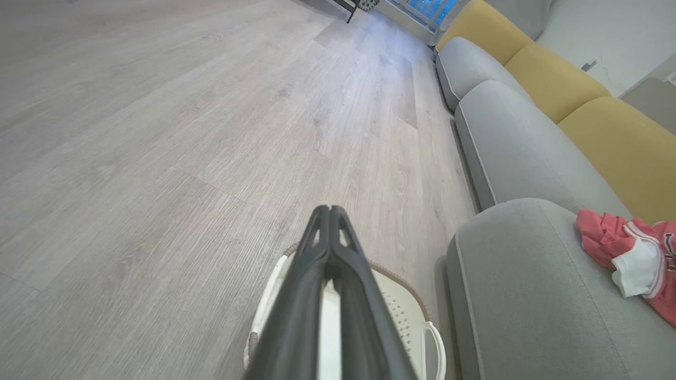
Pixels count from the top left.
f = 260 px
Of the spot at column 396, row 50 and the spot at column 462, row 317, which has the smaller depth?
the spot at column 462, row 317

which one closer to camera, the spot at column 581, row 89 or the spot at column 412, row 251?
the spot at column 412, row 251

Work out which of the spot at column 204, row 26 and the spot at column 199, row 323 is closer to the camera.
the spot at column 199, row 323

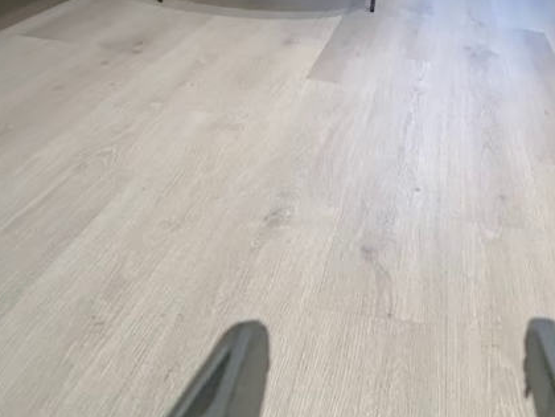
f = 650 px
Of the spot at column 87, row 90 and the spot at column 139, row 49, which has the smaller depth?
the spot at column 87, row 90

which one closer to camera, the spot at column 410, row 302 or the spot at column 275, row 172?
the spot at column 410, row 302

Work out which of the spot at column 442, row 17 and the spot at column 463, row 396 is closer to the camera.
the spot at column 463, row 396

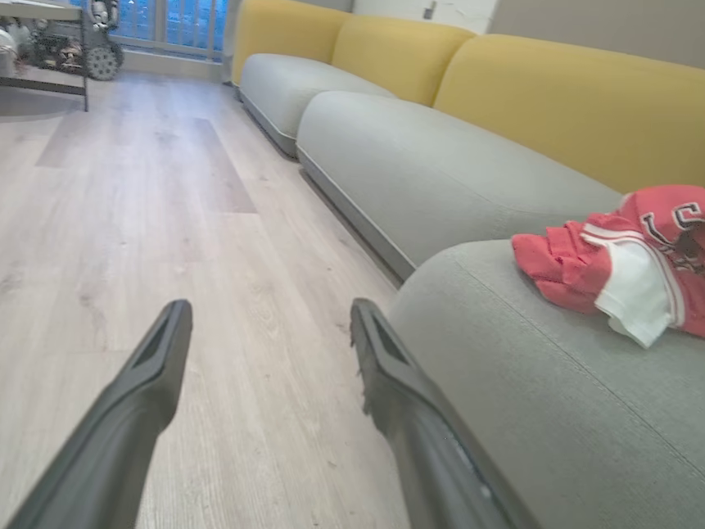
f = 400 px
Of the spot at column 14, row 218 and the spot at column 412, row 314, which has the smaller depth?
the spot at column 412, row 314

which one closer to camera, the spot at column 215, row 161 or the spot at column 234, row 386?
the spot at column 234, row 386

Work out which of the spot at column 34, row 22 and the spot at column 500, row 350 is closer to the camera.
the spot at column 500, row 350

